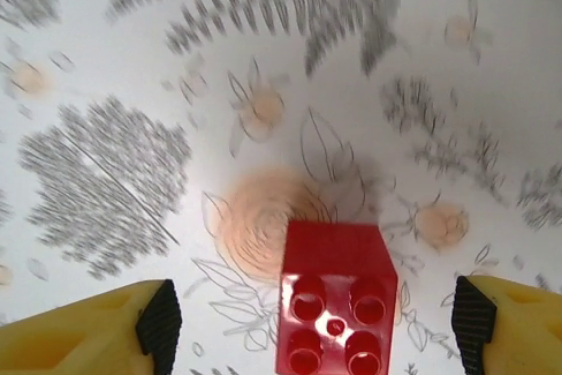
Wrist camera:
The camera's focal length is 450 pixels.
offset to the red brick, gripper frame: right by 1cm, down by 2cm and forward by 2cm
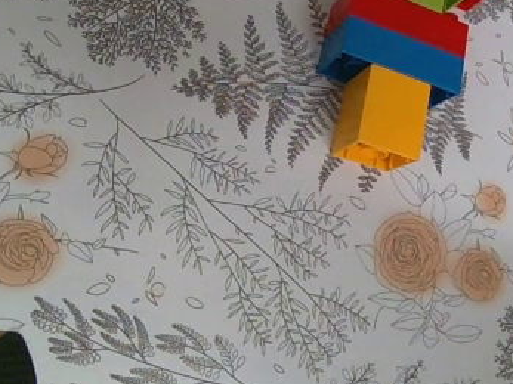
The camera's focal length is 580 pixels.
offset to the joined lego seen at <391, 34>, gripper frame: right by 4cm, up by 0cm and forward by 20cm
